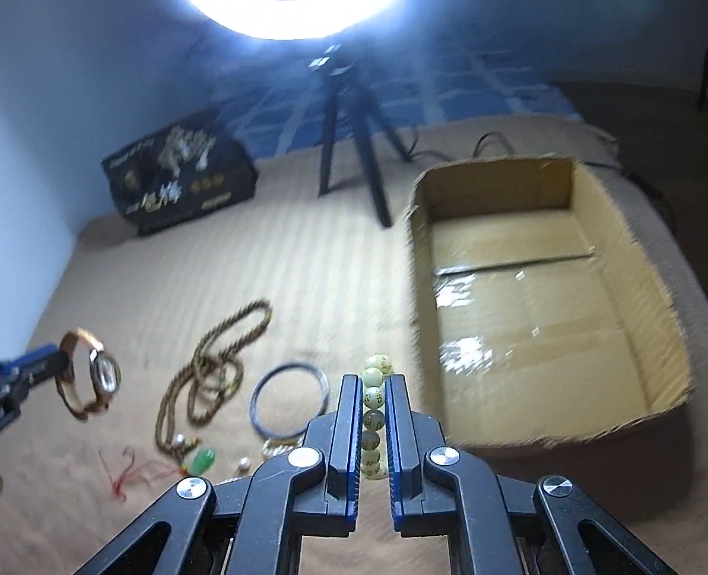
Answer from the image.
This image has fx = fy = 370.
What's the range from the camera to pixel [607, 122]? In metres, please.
1.007
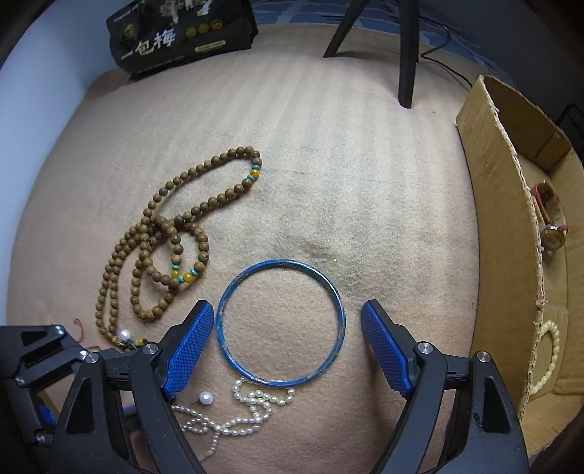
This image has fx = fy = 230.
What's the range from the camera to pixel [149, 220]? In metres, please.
0.136
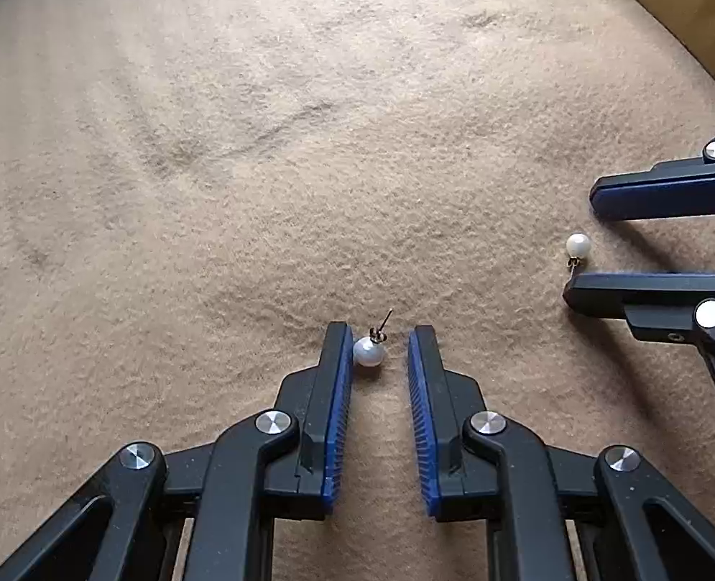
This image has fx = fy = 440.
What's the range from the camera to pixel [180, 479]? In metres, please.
0.073
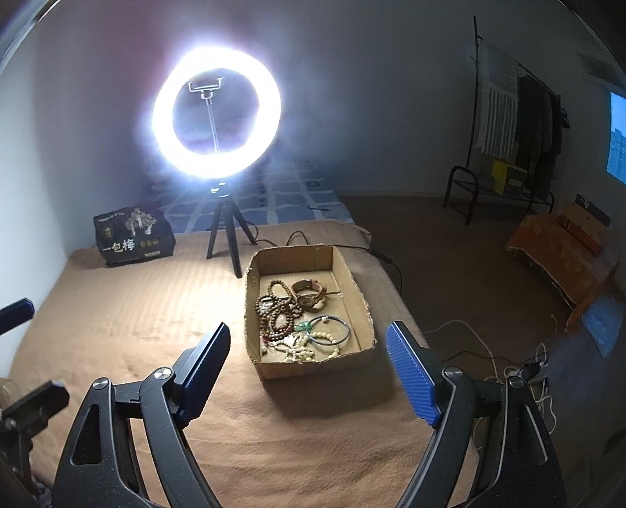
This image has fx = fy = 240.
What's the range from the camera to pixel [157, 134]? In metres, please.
0.375
